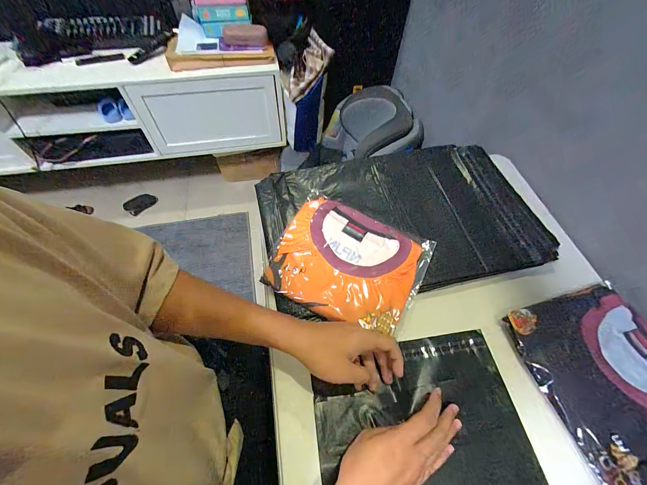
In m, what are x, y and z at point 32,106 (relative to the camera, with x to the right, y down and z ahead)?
(-1.127, -0.525, 1.065)

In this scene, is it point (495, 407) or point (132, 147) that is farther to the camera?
point (132, 147)

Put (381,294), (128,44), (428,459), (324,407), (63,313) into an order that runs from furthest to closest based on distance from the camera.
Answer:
(128,44), (381,294), (324,407), (428,459), (63,313)

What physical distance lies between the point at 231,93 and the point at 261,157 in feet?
1.257

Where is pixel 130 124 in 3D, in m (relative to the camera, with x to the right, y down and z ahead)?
(-0.798, -0.487, 1.138)

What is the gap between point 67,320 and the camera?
205 millimetres

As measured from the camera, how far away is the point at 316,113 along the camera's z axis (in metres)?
1.200

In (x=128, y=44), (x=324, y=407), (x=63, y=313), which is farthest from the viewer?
(x=128, y=44)

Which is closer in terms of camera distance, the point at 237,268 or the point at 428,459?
the point at 428,459

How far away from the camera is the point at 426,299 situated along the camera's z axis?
18.18 inches

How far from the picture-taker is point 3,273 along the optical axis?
0.613 feet

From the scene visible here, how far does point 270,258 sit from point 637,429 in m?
0.565

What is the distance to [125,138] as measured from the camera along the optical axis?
117.6 cm

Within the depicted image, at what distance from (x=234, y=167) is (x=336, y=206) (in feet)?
3.961

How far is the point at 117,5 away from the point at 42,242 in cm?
144.5

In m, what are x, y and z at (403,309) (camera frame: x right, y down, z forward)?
(0.129, 0.108, 0.442)

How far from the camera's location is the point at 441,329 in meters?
0.444

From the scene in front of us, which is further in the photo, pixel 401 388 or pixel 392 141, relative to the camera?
pixel 392 141

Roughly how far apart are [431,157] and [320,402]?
51.1 centimetres

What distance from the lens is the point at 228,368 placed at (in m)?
0.497

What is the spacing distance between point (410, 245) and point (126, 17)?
4.712 ft

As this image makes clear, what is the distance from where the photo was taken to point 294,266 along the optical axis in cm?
45.8

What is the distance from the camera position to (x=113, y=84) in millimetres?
1032
